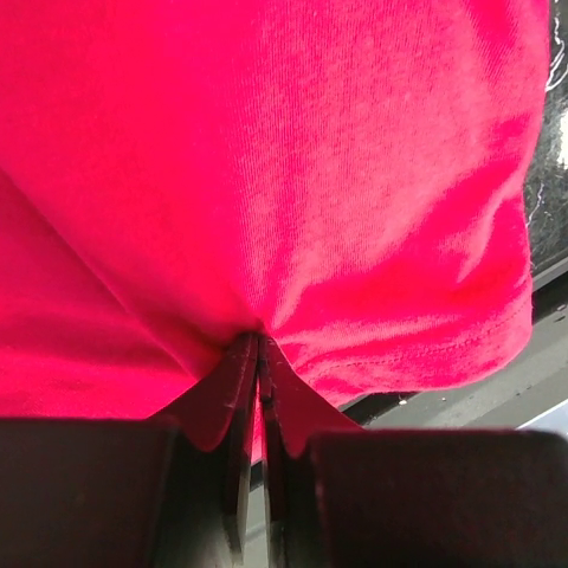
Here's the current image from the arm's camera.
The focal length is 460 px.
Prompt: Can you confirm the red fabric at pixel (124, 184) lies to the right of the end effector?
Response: No.

